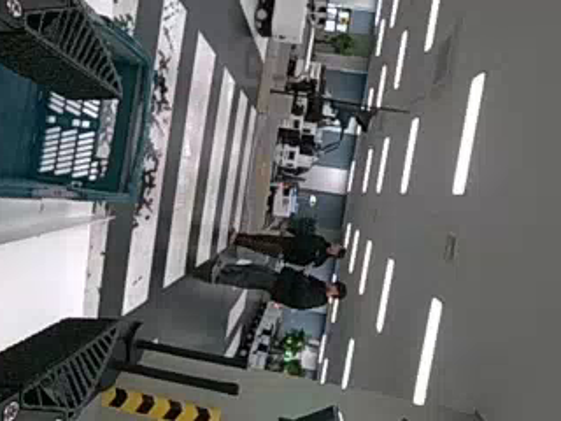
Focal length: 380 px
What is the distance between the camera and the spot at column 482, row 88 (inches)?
157.0
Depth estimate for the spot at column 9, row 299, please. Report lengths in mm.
528
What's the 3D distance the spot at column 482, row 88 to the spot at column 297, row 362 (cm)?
922.8
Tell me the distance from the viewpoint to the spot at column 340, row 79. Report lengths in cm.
1464.1
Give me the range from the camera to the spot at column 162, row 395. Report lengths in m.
2.536
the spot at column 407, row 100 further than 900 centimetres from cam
No
